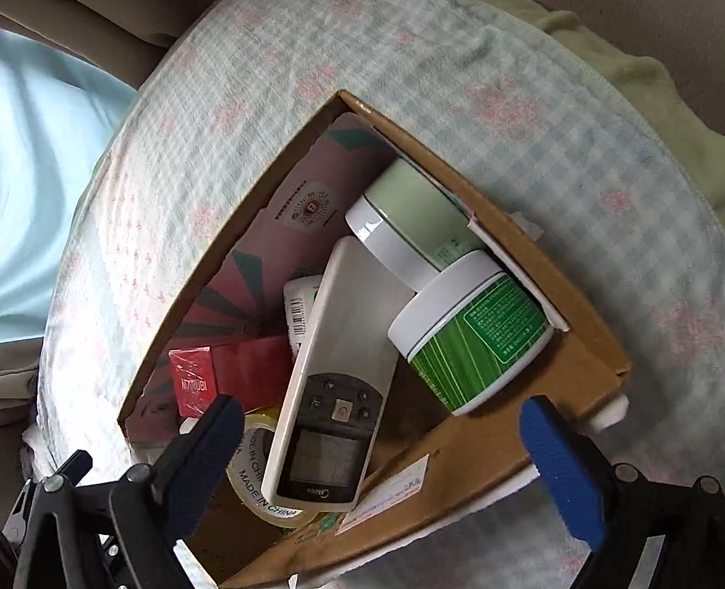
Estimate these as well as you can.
Distance of the red MARUBI box near 193,380 from the lens?
1. 26.2 centimetres
2. 8.7 centimetres
3. 18.1 centimetres
4. 12.6 centimetres
Answer: 3
What's the camera's distance to pixel 236,168?
1. 16.6 centimetres
2. 75.5 centimetres
3. 35.4 centimetres
Answer: 3
What is the distance between the camera and pixel 209,472?
1. 5.7 centimetres
2. 2.6 centimetres
3. 8.5 centimetres
4. 3.8 centimetres
Answer: 3
Tell me how far into the scene pixel 415,547 sits, measured from the camera.
1. 8.2 centimetres
2. 24.7 centimetres
3. 14.2 centimetres
4. 4.7 centimetres
Answer: 2
Estimate depth: pixel 388,56.
1. 134.2 centimetres
2. 61.6 centimetres
3. 28.3 centimetres
Answer: 3
distance from camera to pixel 120,315?
1. 45.8 centimetres
2. 25.0 centimetres
Answer: 1
From this vantage point, how far off is pixel 442,87?
1. 49.6 centimetres
2. 25.4 centimetres
Answer: 2
